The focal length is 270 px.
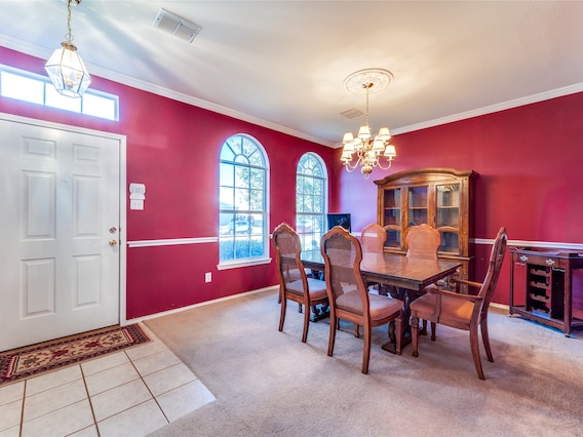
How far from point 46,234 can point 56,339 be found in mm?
1000

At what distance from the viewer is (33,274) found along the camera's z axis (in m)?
2.49

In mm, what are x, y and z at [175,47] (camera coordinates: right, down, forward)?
(-1041, -1533, 2438)

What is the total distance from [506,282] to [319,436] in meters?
3.37

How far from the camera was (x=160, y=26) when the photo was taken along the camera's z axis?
2150 mm

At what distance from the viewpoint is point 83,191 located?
8.96 feet

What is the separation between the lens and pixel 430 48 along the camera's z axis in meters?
2.35

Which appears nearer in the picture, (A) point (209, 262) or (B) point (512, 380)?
(B) point (512, 380)

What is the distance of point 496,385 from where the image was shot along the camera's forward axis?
6.13ft

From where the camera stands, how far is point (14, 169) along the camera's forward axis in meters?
2.39

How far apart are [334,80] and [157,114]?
6.86 feet

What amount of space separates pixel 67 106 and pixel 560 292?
17.8 ft

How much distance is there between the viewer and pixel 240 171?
13.5 feet

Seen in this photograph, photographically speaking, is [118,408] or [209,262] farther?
[209,262]

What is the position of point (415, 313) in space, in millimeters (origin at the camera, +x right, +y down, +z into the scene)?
(1037, 793, 2237)

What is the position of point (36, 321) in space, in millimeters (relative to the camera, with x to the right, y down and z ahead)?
(-2322, 940, 2501)

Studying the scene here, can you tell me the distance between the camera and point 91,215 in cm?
278

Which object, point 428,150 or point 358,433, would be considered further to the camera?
point 428,150

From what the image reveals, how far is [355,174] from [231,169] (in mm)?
2459

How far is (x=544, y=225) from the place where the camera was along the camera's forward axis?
10.5ft

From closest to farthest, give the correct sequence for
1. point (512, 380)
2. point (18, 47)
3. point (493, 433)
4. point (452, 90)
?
point (493, 433) < point (512, 380) < point (18, 47) < point (452, 90)

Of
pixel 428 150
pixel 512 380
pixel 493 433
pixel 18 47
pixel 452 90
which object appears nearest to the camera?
pixel 493 433

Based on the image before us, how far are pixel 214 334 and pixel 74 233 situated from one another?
5.57ft
